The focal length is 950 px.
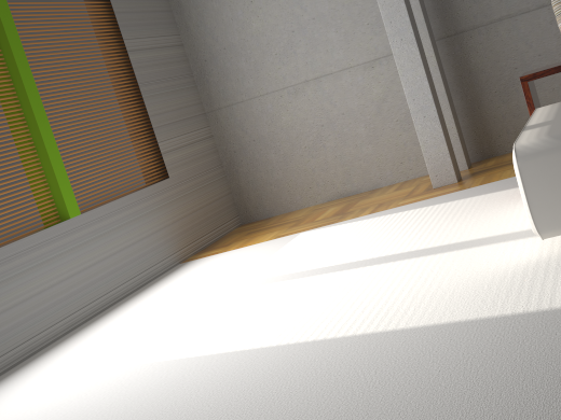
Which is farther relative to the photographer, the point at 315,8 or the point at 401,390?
the point at 315,8

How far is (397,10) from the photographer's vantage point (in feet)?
23.3

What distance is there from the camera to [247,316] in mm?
4924

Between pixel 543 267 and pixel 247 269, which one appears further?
pixel 247 269

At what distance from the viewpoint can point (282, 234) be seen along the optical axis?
7486mm

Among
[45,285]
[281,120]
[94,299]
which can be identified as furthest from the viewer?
[281,120]

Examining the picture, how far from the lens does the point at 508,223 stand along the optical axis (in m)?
5.12

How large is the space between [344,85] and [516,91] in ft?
4.87

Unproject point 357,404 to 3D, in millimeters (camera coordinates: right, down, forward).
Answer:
(250, 628, 3073)

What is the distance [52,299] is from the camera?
6.05 metres

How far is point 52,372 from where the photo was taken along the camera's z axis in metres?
5.11

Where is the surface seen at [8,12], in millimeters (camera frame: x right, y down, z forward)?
(-1787, -1304, 6390)

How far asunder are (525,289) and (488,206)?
6.98ft

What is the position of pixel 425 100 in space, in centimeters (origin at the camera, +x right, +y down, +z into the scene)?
(110, -83, 718)

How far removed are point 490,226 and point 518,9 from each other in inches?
125

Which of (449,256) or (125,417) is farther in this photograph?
(449,256)

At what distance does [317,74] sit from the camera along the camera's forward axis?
8.39 meters

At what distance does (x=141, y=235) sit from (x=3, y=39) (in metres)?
1.76

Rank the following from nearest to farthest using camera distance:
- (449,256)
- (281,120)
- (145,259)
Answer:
1. (449,256)
2. (145,259)
3. (281,120)

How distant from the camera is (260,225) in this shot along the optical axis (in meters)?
8.45

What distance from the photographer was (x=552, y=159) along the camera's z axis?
4.00 m

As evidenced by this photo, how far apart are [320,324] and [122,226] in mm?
3087

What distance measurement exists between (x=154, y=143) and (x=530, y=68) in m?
3.17
